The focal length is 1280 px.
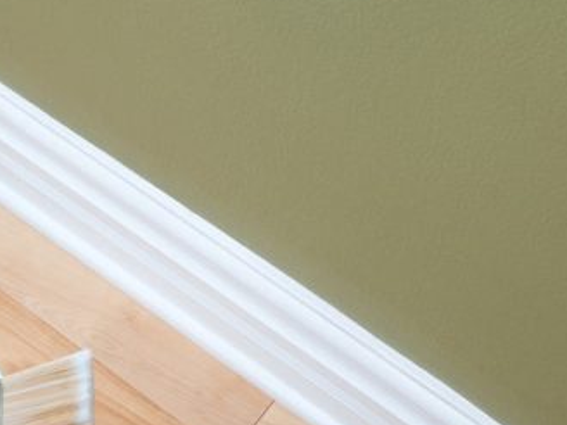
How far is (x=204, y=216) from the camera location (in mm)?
1159

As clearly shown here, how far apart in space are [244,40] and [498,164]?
20 cm

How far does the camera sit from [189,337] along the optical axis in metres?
1.26

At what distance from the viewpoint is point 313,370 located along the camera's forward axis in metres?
1.19

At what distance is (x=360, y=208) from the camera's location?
3.20 ft

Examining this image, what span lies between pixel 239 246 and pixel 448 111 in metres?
0.38

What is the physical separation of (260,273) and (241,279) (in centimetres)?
2

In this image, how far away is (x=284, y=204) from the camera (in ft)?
3.44

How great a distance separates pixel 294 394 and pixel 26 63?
0.40 m

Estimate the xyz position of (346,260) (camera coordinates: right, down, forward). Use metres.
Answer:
(0.05, 0.04, 1.05)

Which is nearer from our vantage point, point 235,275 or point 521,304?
point 521,304

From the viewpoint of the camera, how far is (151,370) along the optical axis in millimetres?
1245

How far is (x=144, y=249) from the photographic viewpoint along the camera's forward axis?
1.23 meters

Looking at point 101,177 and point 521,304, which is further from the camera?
point 101,177

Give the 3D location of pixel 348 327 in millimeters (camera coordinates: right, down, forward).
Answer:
(57, 102, 1127)

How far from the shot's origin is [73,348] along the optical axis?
125 cm

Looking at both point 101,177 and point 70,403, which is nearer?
point 70,403

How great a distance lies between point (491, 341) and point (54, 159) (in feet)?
1.54

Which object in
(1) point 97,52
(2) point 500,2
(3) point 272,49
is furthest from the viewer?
(1) point 97,52

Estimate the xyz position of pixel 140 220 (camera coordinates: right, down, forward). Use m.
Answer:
(-0.13, 0.01, 1.20)

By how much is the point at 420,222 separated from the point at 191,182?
0.27m

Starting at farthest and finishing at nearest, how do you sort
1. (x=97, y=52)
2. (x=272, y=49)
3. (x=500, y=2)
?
(x=97, y=52)
(x=272, y=49)
(x=500, y=2)

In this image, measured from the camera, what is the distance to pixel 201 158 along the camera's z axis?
109 centimetres
